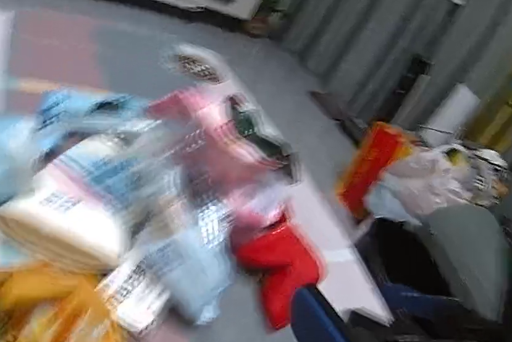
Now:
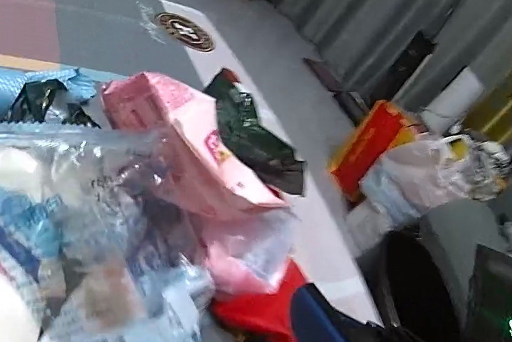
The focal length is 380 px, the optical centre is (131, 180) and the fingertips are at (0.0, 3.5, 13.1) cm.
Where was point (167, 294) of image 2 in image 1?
[204, 220]
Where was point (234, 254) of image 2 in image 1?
[244, 201]
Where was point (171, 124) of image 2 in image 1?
[197, 119]
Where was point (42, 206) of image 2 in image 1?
[124, 167]
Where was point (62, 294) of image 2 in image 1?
[140, 219]
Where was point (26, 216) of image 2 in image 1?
[115, 171]
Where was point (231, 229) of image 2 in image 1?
[241, 184]
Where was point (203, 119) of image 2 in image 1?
[219, 114]
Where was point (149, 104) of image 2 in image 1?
[181, 110]
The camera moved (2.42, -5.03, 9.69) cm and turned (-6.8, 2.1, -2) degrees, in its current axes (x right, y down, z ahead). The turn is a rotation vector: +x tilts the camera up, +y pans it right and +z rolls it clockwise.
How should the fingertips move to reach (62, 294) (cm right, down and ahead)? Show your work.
In image 1: (140, 219)
Lens distortion: small
With the camera's turn undone = (140, 219) rotated by (6.8, -2.1, 2) degrees = (125, 174)
Shift in y = 174 - 294 = -120 px
Pixels from centre = 174 - 180 = -6 px
Depth = (focal length · move down - pixels from centre · move ahead) / shift = (380 · (-5.03) - (-6) · 9.69) / (-120) = (-1911.4 - (-58.14)) / (-120) = -1853.26 / (-120) = 15.4 cm
Right of the camera ≈ -2.9 cm
Down from the camera ≈ 4.8 cm
From the fingertips = (right, down, depth) - fingertips = (-2.9, 4.8, 15.4) - (0.0, 3.5, 13.1) = (-2.9, 1.3, 2.3) cm
Would closing now pinch that exact spot? no
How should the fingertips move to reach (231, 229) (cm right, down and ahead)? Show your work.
In image 1: (241, 184)
Lens distortion: small
With the camera's turn undone = (241, 184) rotated by (6.8, -2.1, 2) degrees = (227, 143)
Shift in y = 143 - 229 = -86 px
Pixels from centre = 143 - 180 = -37 px
Depth = (focal length · move down - pixels from centre · move ahead) / shift = (380 · (-5.03) - (-37) · 9.69) / (-86) = (-1911.4 - (-358.53)) / (-86) = -1552.87 / (-86) = 18.1 cm
Right of the camera ≈ 4.9 cm
Down from the camera ≈ 2.4 cm
From the fingertips = (right, down, depth) - fingertips = (4.9, 2.4, 18.1) - (0.0, 3.5, 13.1) = (4.9, -1.1, 5.0) cm
Would closing now pinch that exact spot? no
